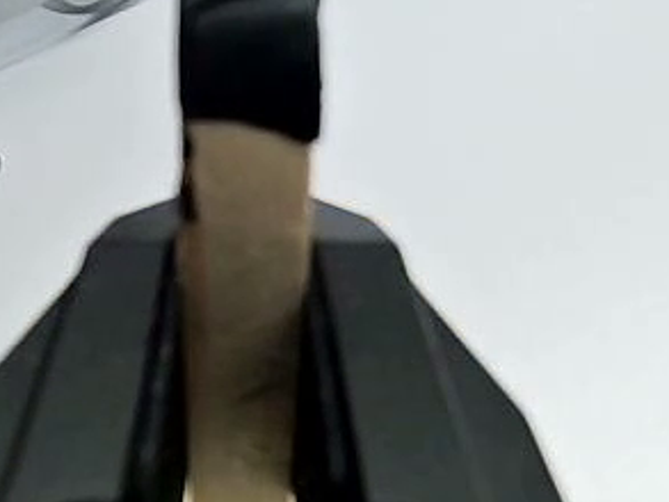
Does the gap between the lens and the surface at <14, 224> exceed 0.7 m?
no

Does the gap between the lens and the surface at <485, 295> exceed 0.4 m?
no

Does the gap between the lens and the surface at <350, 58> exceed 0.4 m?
no

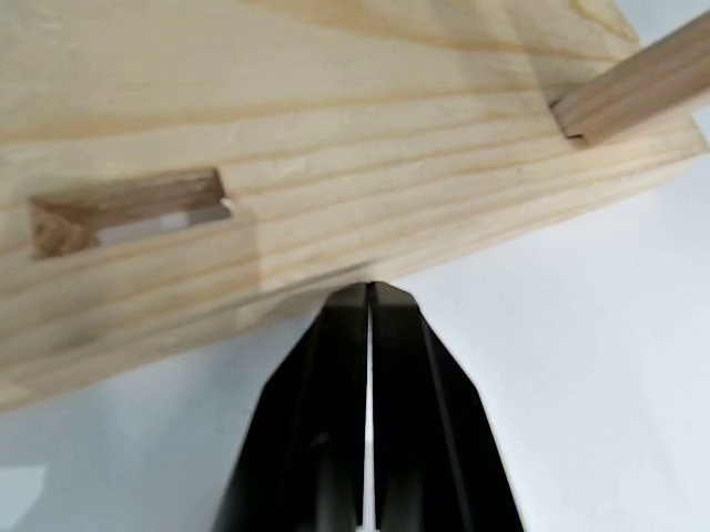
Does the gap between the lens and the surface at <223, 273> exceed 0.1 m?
no

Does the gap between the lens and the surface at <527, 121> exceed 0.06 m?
yes

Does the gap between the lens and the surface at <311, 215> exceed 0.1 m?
no

